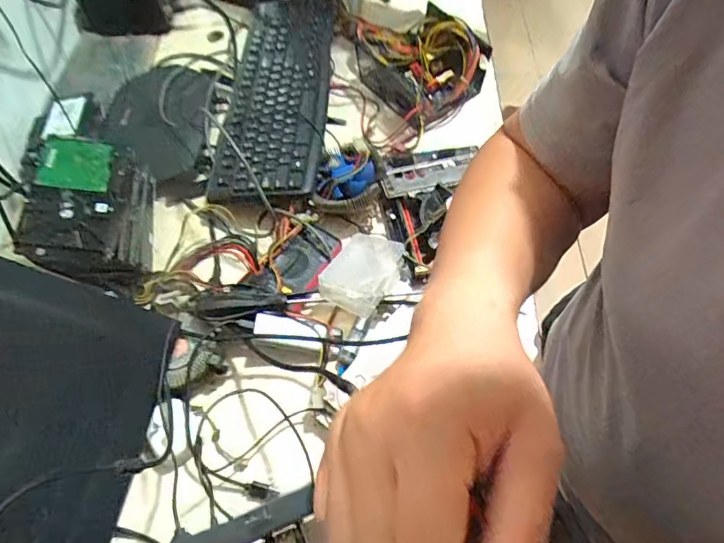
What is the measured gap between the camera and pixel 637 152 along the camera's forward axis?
255 millimetres

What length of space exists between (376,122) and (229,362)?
1.380 feet

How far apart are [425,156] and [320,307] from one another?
0.883ft

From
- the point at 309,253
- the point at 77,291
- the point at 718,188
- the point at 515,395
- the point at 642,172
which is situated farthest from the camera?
the point at 309,253

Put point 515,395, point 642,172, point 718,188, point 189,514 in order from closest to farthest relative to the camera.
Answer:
point 515,395 < point 718,188 < point 642,172 < point 189,514

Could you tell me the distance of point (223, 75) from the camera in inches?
28.89

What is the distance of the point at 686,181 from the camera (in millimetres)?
236

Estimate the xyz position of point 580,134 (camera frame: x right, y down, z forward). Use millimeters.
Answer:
(137, -86, 311)

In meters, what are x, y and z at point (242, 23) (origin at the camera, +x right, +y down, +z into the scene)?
(-0.180, -0.375, 0.750)

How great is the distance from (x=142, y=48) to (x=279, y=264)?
36.3cm

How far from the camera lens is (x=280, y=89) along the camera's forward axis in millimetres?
723

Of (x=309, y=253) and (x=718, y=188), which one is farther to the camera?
(x=309, y=253)

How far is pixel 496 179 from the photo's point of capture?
0.353 meters

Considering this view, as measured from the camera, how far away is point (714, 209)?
225mm

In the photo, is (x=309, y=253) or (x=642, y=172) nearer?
(x=642, y=172)

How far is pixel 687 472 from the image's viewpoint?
0.278m

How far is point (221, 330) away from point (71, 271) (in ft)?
0.623

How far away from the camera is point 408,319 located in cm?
61.6

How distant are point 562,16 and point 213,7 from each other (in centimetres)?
137.4

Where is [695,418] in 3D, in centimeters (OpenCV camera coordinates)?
(17.5, 7.7, 26.0)

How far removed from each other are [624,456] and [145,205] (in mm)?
634

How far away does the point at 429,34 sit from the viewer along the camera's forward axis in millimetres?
739
